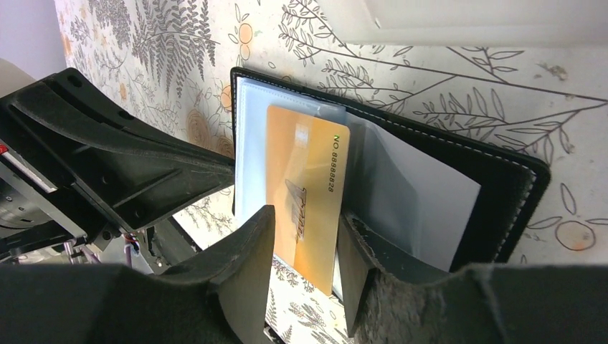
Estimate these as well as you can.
1. How far does the yellow-orange VIP credit card at pixel [307, 140] lie from the point of view of this shot (inches)?
5.4
2. left or right of the gripper, the card holder at pixel [512, 175]?
right
3. How far away from the viewer does the card holder at pixel [512, 175] sit (inches)?
3.8
